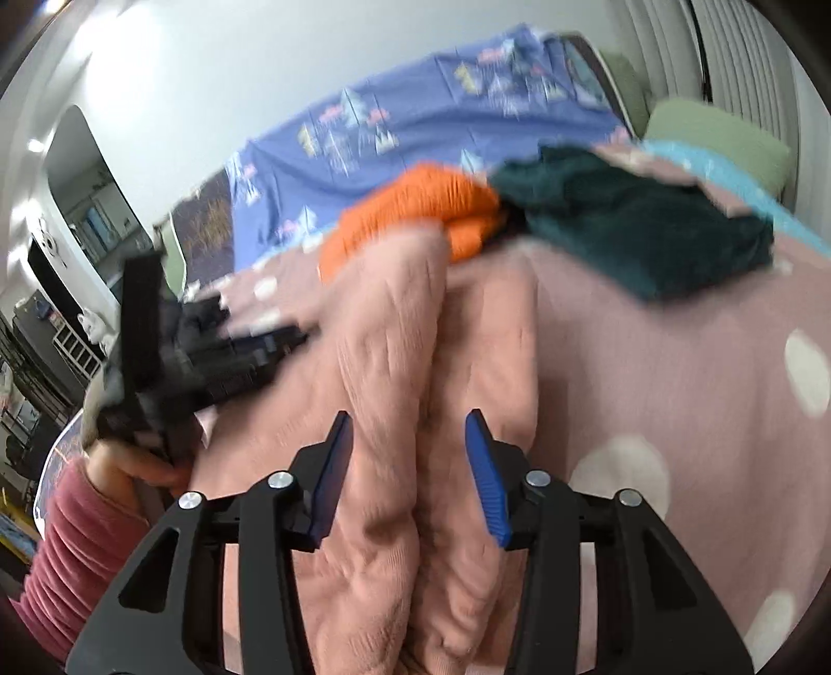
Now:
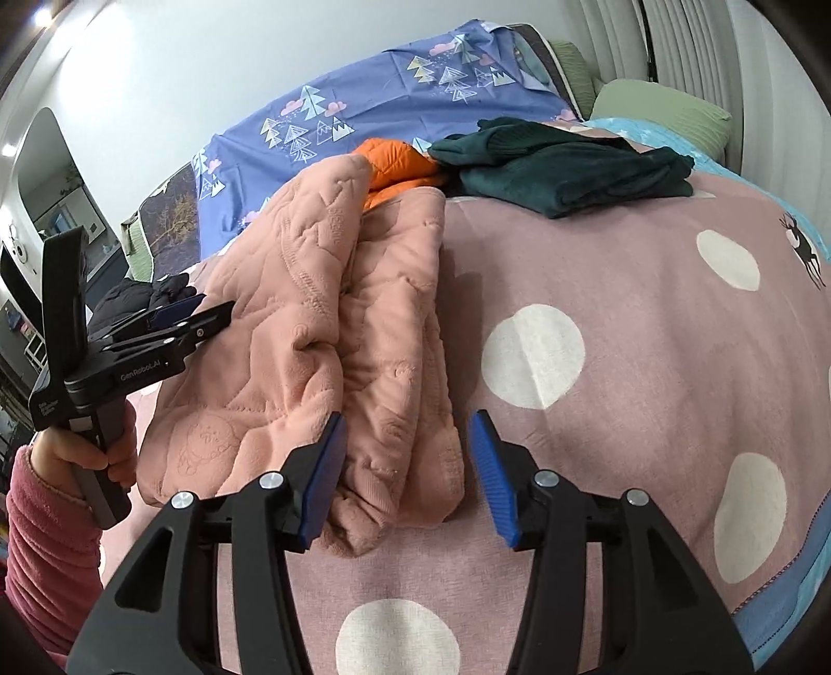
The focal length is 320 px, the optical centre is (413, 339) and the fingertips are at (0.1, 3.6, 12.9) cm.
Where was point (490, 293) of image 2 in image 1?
[578, 410]
